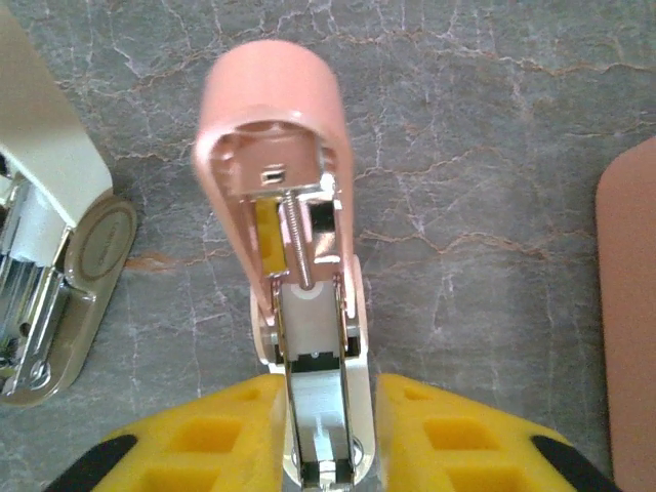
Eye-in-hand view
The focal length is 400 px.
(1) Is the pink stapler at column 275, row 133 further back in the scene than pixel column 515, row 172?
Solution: no
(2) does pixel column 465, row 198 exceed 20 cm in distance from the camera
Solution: no
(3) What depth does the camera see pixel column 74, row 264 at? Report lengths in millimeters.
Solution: 94 mm or so.
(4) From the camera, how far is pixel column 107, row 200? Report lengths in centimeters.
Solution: That's 9.9 cm.
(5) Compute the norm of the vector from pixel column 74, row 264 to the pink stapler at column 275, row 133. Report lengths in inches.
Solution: Roughly 2.7 in in a straight line.
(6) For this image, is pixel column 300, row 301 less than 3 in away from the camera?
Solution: no
